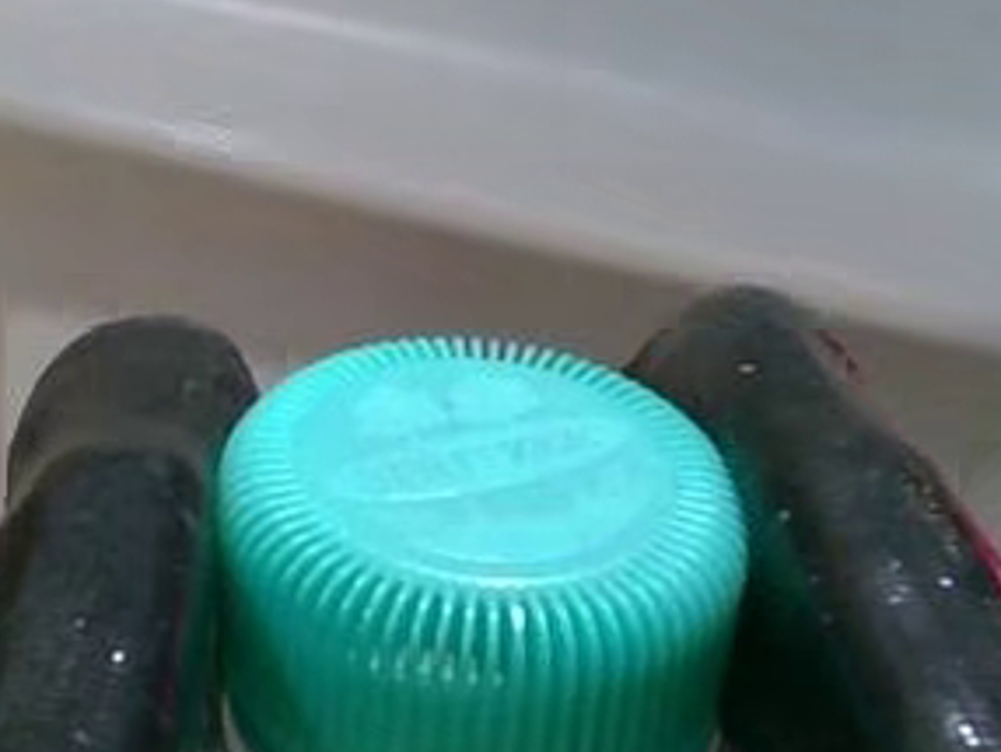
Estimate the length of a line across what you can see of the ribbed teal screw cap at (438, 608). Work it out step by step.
Actual size ≈ 2.6 cm
Opposite edges: (229, 608), (733, 608)
Size in pixels = 733 - 229 = 504 px
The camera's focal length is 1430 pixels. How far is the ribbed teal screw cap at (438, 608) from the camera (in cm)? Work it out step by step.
Depth = focal length × actual size / size in pixels = 1430 × 2.6 / 504 = 7.4 cm
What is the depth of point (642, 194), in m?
0.278
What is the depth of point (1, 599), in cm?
6.5
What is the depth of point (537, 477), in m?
0.077
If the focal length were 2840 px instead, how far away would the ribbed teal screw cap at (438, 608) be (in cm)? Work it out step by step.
Depth = focal length × actual size / size in pixels = 2840 × 2.6 / 504 = 14.7 cm
